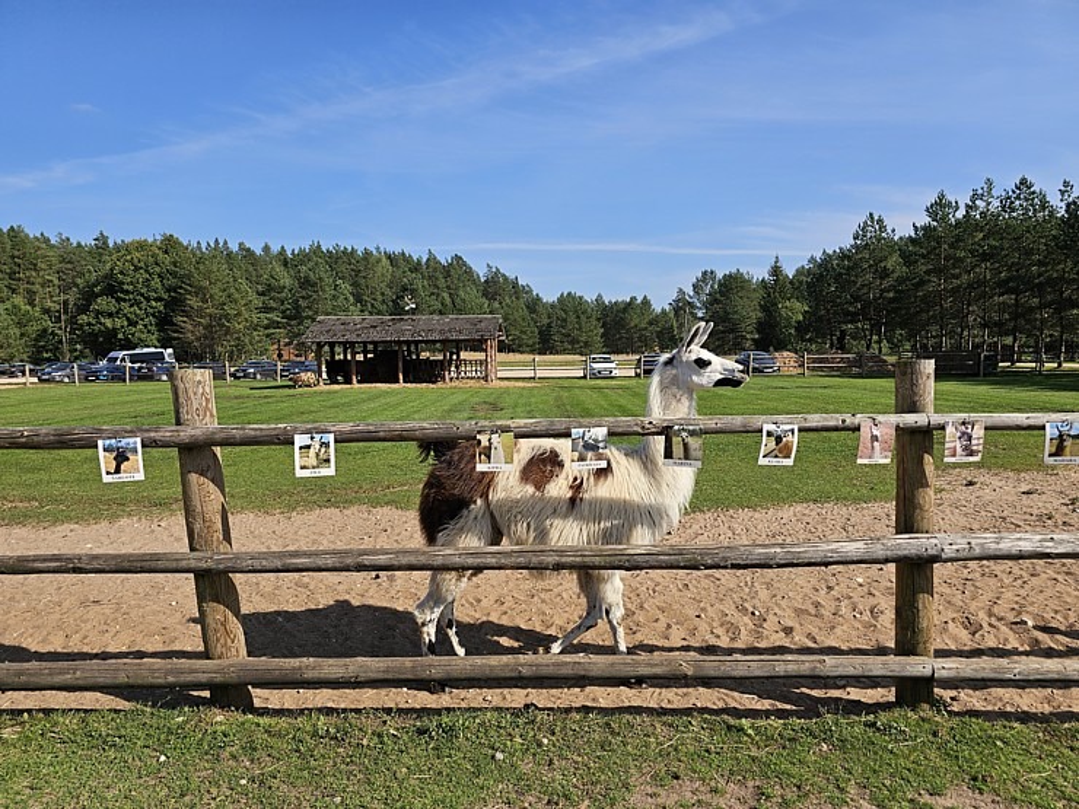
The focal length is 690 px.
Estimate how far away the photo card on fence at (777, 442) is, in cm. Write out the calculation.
Edges: (777, 424), (777, 465)
True span ~ 25.0 cm
Span in the image = 465 - 424 = 41 px
Distance from the camera = focal length * true span / span in the image = 690 * 25.0 / 41 = 420.7 cm
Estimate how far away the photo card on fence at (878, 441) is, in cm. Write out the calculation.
Edges: (875, 418), (875, 464)
True span ~ 26.6 cm
Span in the image = 464 - 418 = 46 px
Distance from the camera = focal length * true span / span in the image = 690 * 26.6 / 46 = 399.0 cm
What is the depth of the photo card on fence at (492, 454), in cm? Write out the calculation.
Edges: (495, 431), (495, 472)
True span ~ 24.6 cm
Span in the image = 472 - 431 = 41 px
Distance from the camera = focal length * true span / span in the image = 690 * 24.6 / 41 = 414.0 cm
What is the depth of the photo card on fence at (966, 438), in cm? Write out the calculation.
Edges: (963, 419), (963, 463)
True span ~ 25.5 cm
Span in the image = 463 - 419 = 44 px
Distance from the camera = focal length * true span / span in the image = 690 * 25.5 / 44 = 399.9 cm
